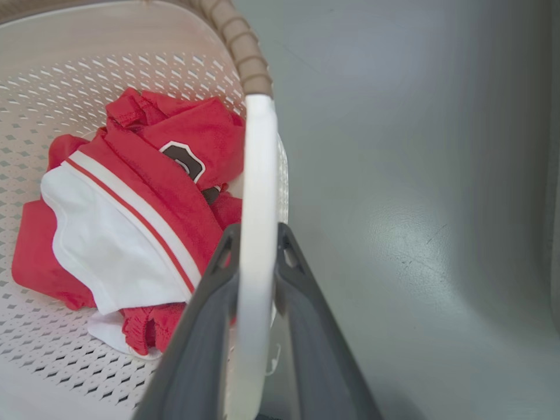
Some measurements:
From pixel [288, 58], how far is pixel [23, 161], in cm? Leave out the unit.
35.4
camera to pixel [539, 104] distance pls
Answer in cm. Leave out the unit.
34.7
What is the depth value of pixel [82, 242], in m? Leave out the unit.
0.178
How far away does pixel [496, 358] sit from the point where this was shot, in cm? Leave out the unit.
32.1
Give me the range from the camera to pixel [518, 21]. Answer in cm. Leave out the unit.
36.0
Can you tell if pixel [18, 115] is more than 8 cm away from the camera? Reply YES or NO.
YES
